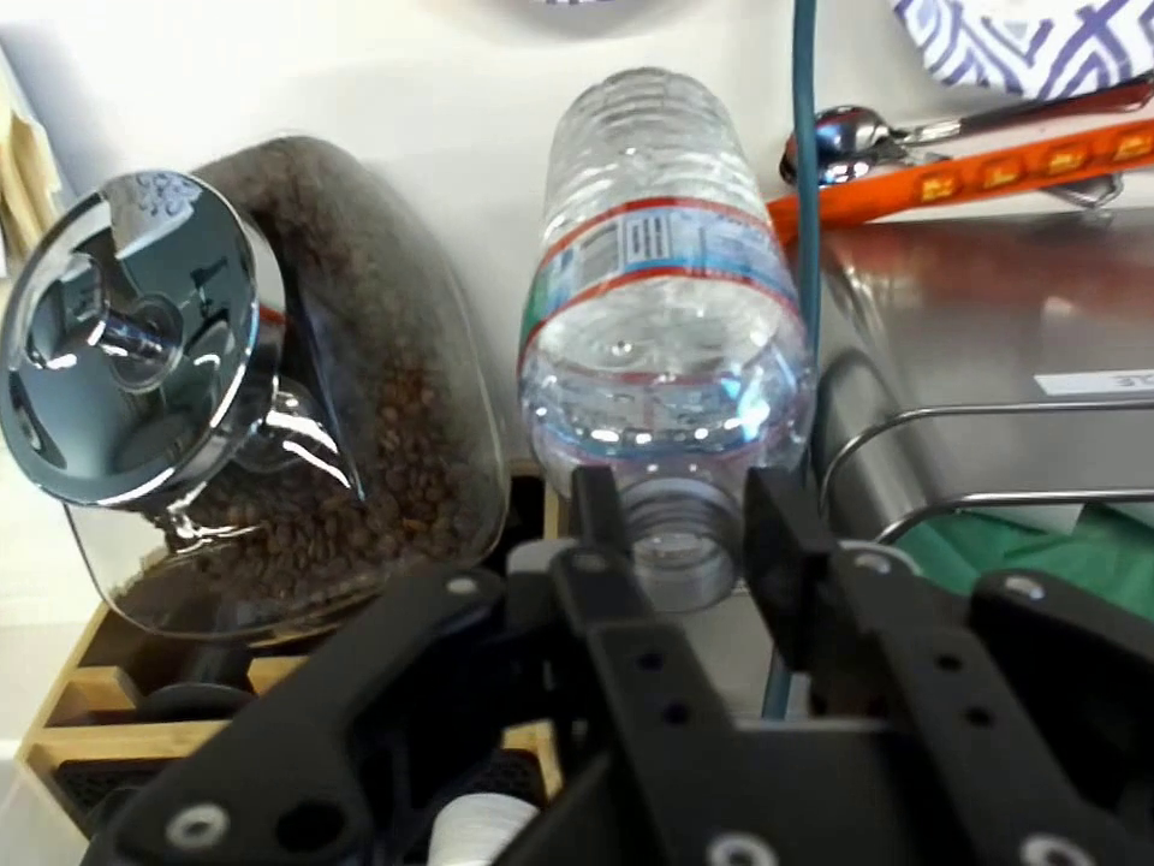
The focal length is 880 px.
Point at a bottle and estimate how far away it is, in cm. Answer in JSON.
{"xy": [667, 356], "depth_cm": 18.1}
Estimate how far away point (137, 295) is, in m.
0.32
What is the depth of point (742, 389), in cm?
17.7
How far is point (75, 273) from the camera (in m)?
0.32
